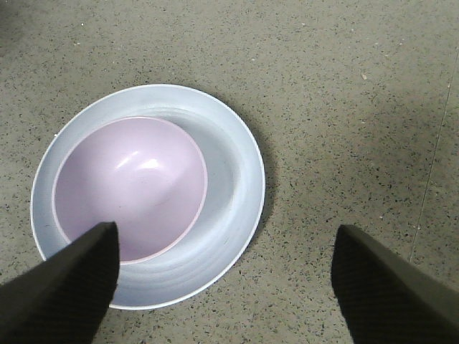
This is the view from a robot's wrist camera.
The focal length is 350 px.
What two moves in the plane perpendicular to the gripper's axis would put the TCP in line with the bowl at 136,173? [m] In the end effector's frame, pointing the fingers straight at the bowl at 136,173 calls for a shift of 0.091 metres to the left and 0.070 metres down.
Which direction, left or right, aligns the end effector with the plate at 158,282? I'm going with left.
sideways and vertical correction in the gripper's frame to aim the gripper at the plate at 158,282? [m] Go 0.059 metres to the left and 0.139 metres down.
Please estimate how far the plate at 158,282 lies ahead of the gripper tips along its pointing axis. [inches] Estimated 5.9 inches.
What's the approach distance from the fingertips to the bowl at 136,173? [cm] 23.0 centimetres ahead.
